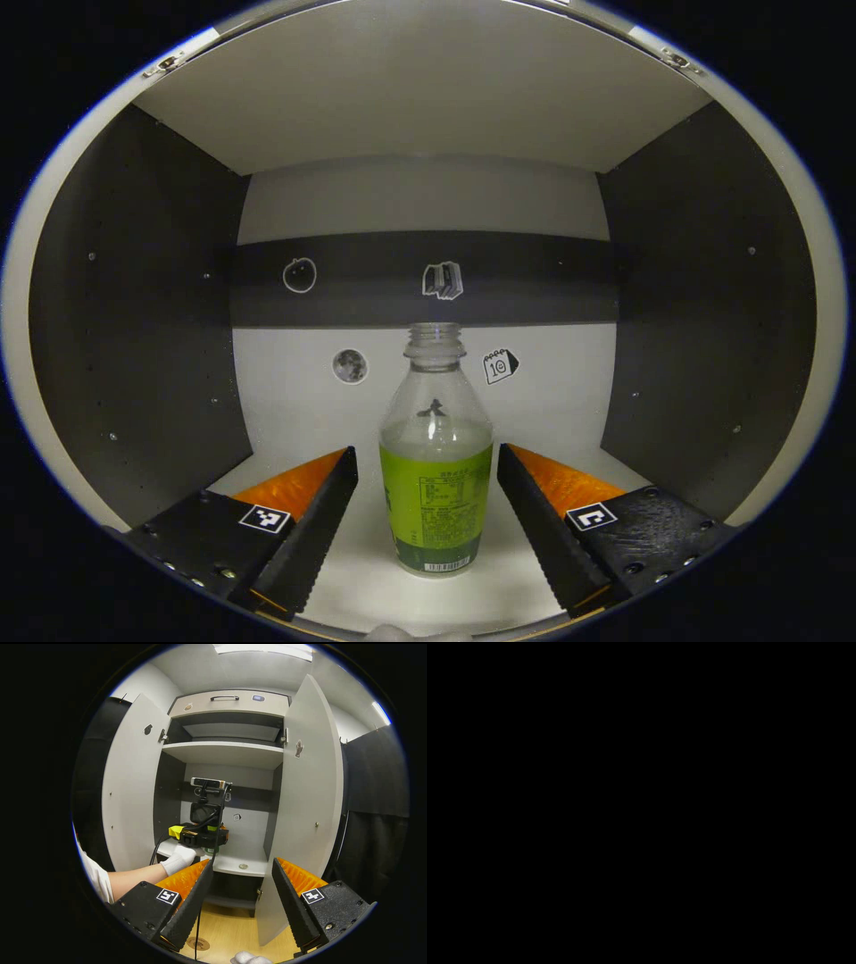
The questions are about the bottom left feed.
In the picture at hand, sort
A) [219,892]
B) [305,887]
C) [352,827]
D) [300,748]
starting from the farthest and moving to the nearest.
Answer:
[352,827], [219,892], [300,748], [305,887]

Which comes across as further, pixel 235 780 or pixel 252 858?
pixel 235 780

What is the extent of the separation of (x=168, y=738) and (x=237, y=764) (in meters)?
0.36

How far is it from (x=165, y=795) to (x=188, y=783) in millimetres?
182

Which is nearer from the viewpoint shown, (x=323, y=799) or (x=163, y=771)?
(x=323, y=799)

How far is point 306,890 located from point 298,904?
18mm

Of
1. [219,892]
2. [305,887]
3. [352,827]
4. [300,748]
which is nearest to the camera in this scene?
[305,887]

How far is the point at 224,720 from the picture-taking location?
45.9 cm

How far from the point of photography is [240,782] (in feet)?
2.13

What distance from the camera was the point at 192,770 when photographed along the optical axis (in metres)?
0.71

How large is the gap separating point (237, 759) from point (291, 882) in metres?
0.53

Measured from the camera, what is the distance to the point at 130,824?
0.38 metres

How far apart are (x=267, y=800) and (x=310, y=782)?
44.4 cm

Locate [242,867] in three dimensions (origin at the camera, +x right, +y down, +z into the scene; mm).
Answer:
(96, 252, 416)

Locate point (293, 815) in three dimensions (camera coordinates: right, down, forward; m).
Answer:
(0.177, 0.027, 0.264)

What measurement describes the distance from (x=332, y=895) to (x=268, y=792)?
0.63 m

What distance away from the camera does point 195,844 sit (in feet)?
1.01

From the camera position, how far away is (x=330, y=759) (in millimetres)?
119

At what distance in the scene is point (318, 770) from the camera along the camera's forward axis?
0.16 metres

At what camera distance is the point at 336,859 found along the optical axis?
689 millimetres

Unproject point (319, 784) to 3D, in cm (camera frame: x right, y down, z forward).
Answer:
(15.8, -3.9, 15.4)

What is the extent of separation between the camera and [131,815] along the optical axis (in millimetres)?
386

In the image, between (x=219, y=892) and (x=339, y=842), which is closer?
(x=219, y=892)
